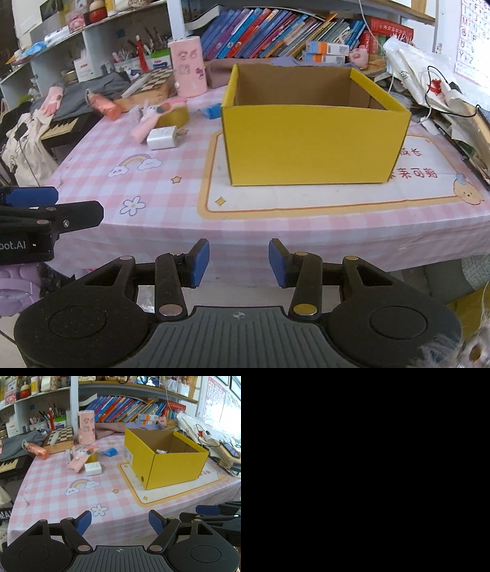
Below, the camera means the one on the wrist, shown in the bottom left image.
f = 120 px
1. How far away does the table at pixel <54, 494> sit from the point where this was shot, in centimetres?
Approximately 29.9 cm
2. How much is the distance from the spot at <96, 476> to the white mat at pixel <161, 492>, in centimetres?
Approximately 19.9 cm
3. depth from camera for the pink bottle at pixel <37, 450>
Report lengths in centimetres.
Approximately 40.8 cm
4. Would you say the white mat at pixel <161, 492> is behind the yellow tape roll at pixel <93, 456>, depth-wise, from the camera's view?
No
